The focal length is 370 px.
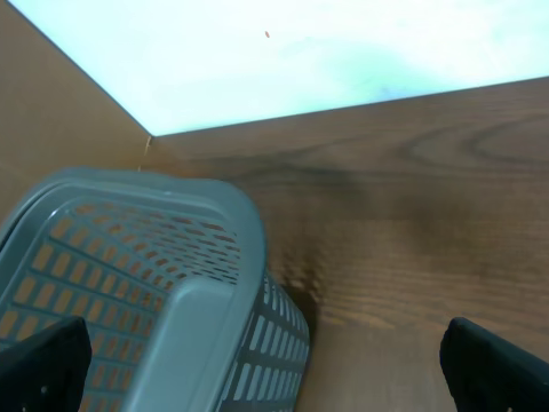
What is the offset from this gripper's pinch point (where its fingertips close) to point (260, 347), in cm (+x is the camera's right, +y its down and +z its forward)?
(-0.7, 7.5, 19.0)

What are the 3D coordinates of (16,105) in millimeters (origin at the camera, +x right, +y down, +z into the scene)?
(-389, -151, 543)

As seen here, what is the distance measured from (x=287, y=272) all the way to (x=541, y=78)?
1.444 feet

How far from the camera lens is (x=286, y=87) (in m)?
0.611

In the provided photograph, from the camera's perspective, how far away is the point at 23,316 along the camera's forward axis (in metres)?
0.378

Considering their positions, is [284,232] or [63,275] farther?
[284,232]

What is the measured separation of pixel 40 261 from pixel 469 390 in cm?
42.3

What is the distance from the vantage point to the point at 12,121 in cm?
53.8

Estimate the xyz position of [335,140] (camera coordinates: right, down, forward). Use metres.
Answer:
(0.098, -0.106, 0.604)

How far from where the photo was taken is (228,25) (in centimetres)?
52.2

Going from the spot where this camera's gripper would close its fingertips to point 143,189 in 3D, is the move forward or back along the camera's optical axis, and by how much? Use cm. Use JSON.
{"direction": "forward", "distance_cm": 21.7}

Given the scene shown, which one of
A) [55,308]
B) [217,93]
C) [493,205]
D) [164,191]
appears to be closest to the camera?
[164,191]

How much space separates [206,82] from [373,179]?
32.2 centimetres

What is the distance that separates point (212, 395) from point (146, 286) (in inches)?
13.46

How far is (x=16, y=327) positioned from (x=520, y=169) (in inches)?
23.97

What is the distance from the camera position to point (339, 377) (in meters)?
0.442

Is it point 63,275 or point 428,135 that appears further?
point 428,135

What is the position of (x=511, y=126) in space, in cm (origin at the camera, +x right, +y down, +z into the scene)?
(31.6, -10.6, 50.2)

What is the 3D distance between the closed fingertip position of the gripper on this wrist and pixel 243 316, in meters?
0.131

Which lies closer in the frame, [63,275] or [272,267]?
[63,275]

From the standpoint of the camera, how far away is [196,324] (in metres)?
0.523

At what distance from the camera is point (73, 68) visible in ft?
2.066

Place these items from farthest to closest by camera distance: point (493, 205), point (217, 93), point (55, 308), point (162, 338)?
point (217, 93), point (162, 338), point (493, 205), point (55, 308)

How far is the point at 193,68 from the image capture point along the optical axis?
23.79 inches

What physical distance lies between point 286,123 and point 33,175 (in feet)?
1.384

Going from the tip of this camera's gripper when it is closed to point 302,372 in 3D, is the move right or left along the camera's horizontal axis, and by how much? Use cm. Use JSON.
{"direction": "right", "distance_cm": 3.6}

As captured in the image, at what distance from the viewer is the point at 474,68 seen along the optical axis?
0.522 metres
